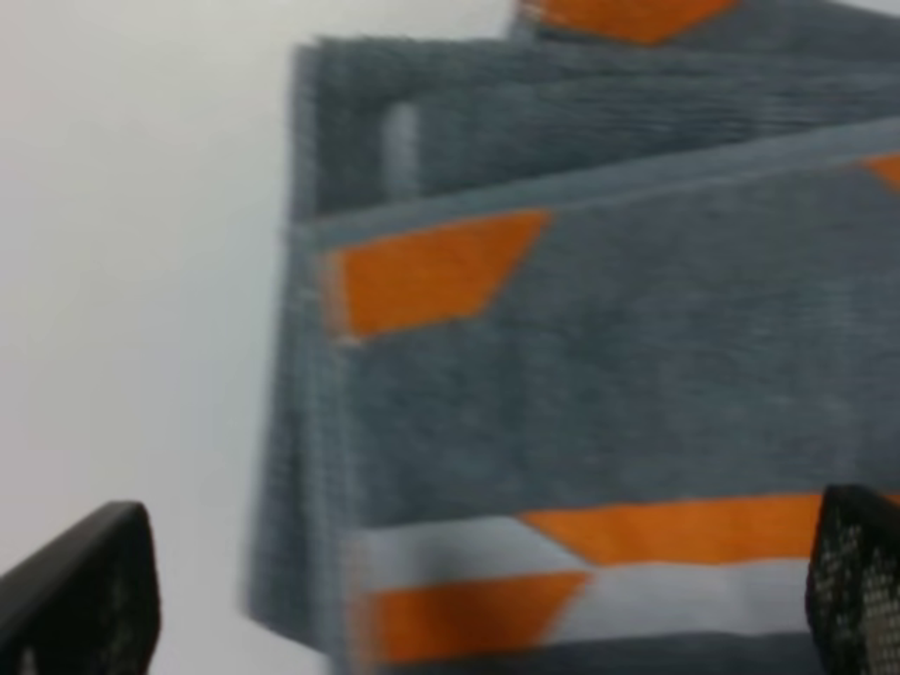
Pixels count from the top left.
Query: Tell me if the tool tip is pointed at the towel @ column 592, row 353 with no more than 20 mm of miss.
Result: no
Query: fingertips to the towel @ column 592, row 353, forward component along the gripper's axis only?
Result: 85 mm
